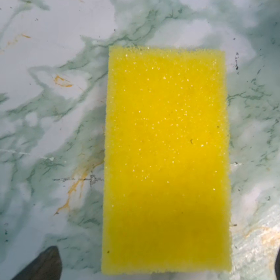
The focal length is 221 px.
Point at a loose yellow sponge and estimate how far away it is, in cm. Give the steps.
Position in the image: (165, 159)
Endpoints: (105, 160), (229, 160)
Size in the image = 229 - 105 = 124 px
True size ≈ 6.8 cm
Depth = focal length × true size / size in the image = 221 × 6.8 / 124 = 12.1 cm
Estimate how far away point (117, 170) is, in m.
0.116
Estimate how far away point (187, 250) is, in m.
0.113
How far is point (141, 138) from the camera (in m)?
0.120
